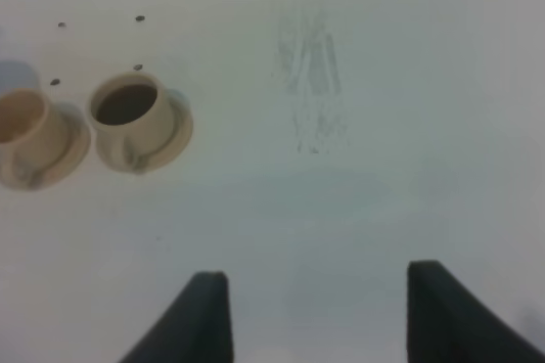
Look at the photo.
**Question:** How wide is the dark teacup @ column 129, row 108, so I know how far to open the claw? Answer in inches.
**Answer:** 2.3 in

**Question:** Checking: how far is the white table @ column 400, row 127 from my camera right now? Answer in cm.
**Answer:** 45.2 cm

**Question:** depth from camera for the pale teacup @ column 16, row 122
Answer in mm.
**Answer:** 472 mm

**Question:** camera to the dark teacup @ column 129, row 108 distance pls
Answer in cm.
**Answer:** 46.7 cm

